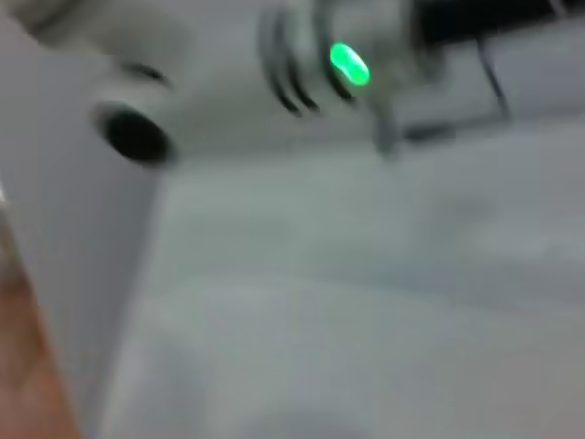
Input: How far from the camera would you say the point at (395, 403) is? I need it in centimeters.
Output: The point at (395, 403) has a depth from the camera of 40.0cm.
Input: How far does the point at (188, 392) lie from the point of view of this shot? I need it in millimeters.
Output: The range from the camera to the point at (188, 392) is 420mm.
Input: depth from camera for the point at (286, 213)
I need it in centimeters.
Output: The z-distance from the camera to the point at (286, 213) is 58.3cm.
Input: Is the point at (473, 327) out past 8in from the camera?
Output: yes
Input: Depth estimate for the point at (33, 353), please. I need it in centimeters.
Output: The point at (33, 353) appears at a camera distance of 175.9cm.
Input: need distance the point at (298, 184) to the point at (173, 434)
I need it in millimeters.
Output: From the point at (298, 184) to the point at (173, 434) it is 272mm.
